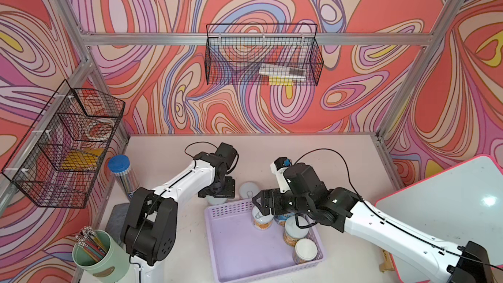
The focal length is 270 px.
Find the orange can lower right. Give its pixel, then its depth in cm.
(305, 249), 81.2 cm
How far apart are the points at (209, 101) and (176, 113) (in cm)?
16.3
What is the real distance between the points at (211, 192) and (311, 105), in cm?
60.4
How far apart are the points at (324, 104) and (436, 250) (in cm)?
81.1
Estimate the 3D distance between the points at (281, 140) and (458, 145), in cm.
64.3
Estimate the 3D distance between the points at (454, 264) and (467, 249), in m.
0.04
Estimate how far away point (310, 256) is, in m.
0.81
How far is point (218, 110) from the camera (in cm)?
117.2
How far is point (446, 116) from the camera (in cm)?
87.6
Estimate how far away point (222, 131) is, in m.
1.26
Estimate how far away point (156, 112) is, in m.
1.17
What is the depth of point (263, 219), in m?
0.90
